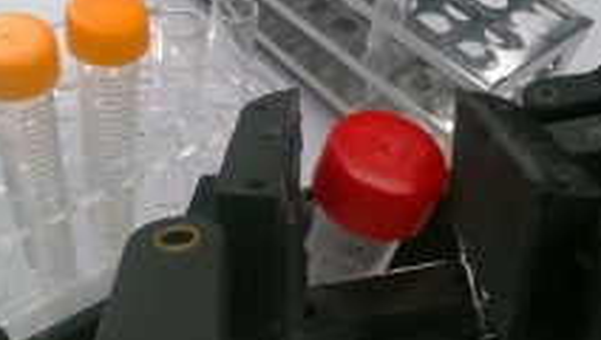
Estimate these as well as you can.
how much farther the spot at (114, 69) is than the red-capped tube at (375, 177): 6.5 centimetres
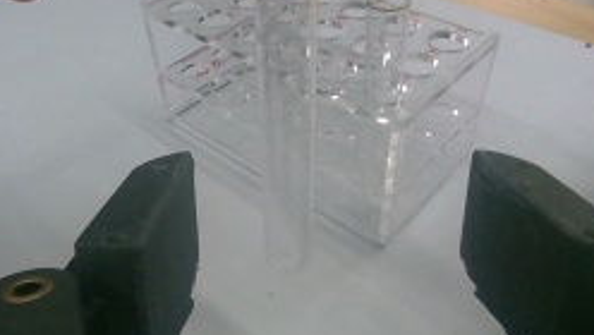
how much farther the spot at (221, 238) is than the spot at (99, 271): 17.0 centimetres
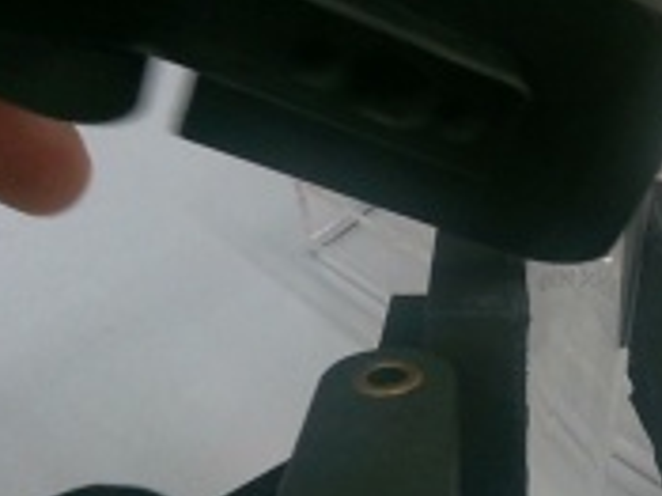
how much farther the spot at (225, 463) is than the spot at (444, 304): 14.7 centimetres
